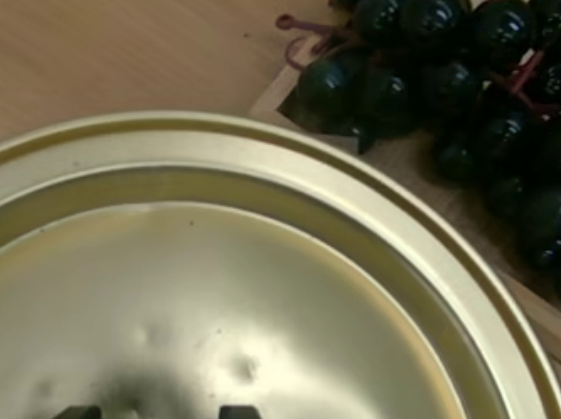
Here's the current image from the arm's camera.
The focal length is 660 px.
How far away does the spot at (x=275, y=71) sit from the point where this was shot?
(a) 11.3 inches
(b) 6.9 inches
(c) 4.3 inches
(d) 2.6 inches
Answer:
a
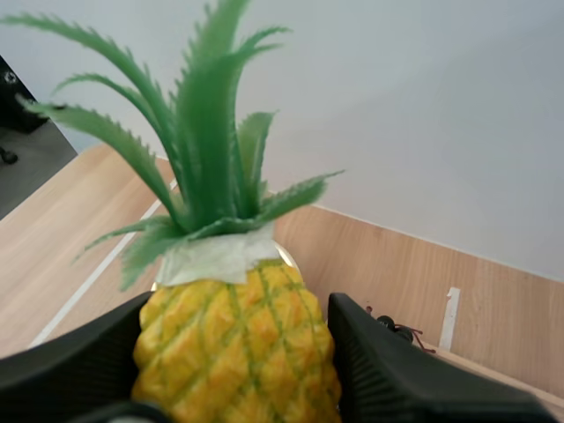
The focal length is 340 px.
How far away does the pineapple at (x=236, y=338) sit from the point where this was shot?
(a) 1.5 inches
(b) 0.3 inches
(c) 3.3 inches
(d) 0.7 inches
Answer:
c
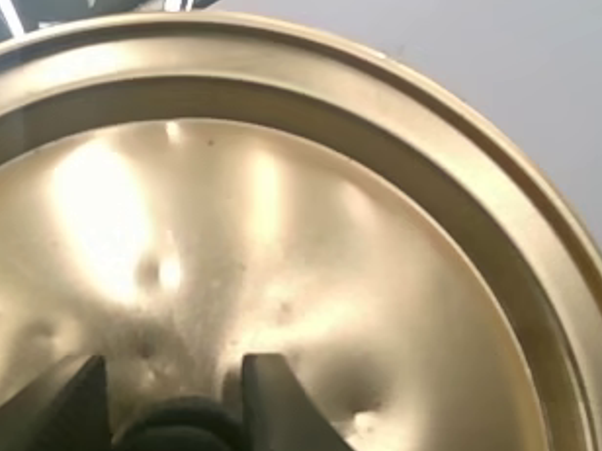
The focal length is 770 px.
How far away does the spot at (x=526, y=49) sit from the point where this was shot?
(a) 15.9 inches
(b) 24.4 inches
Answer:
a
